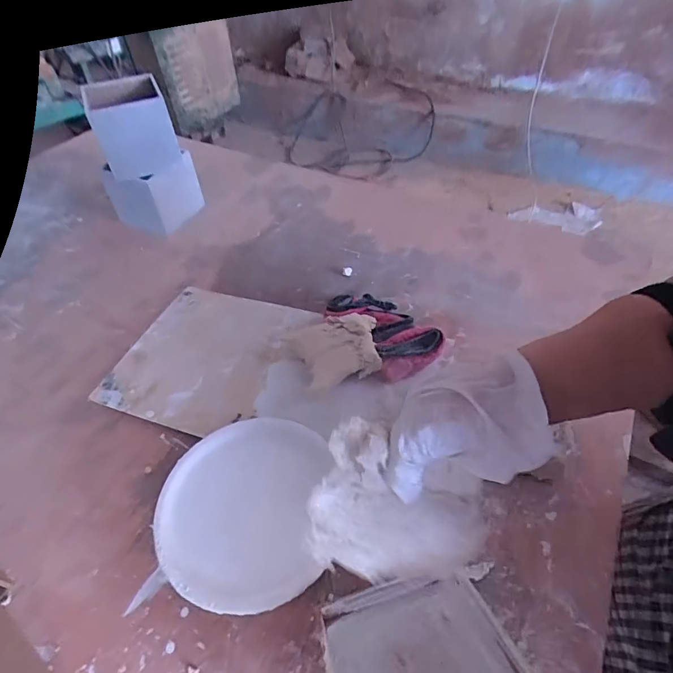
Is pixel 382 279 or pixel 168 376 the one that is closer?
pixel 168 376

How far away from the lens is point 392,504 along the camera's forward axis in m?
0.28

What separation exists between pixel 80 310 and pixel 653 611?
0.79 metres

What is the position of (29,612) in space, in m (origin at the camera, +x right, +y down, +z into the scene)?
(-0.279, 0.250, 0.397)

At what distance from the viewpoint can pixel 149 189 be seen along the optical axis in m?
0.73

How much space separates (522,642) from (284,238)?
649 mm

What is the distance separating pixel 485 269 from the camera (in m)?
0.67

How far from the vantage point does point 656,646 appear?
1.306 feet

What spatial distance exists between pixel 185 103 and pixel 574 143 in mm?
2049

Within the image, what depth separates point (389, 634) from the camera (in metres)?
0.29

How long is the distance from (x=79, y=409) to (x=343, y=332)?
34.0cm

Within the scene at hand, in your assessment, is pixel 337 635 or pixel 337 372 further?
pixel 337 372

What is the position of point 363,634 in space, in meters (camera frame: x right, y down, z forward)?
(0.019, 0.203, 0.297)

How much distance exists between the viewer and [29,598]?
1.330ft

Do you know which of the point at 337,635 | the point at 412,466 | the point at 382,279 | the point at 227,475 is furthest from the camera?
the point at 382,279

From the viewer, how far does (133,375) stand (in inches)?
22.34

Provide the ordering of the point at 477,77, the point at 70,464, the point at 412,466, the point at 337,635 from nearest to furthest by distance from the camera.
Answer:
the point at 412,466 < the point at 337,635 < the point at 70,464 < the point at 477,77

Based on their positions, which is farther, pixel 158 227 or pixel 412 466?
pixel 158 227

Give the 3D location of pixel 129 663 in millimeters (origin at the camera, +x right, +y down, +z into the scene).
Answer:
(-175, 276, 369)

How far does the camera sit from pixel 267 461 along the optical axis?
431 mm

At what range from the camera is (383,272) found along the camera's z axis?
0.70 meters

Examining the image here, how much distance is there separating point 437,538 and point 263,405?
0.29 meters

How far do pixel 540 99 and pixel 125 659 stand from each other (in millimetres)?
2056
